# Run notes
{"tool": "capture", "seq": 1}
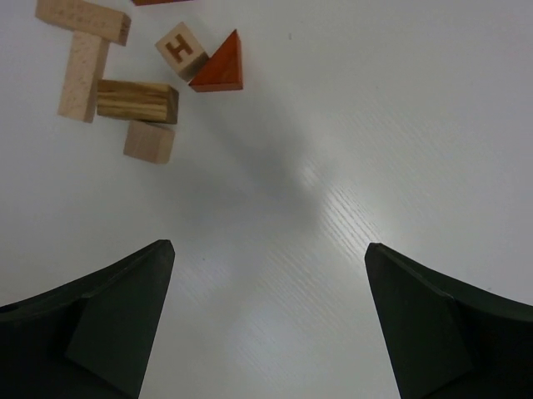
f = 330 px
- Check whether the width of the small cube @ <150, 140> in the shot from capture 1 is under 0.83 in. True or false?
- False
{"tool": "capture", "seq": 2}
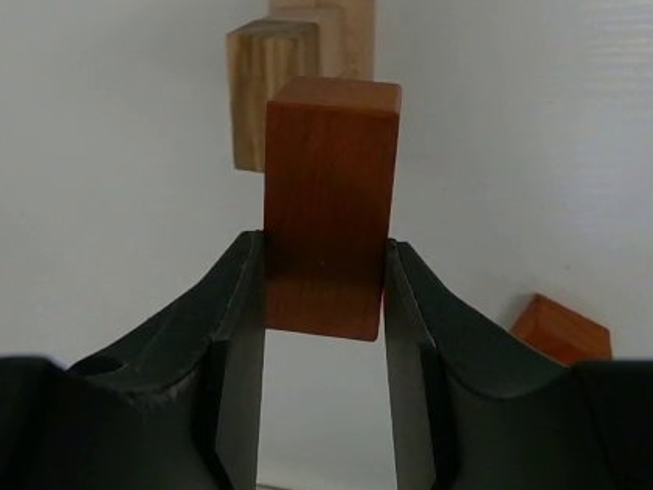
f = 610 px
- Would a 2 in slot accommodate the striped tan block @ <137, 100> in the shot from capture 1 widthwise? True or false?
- True
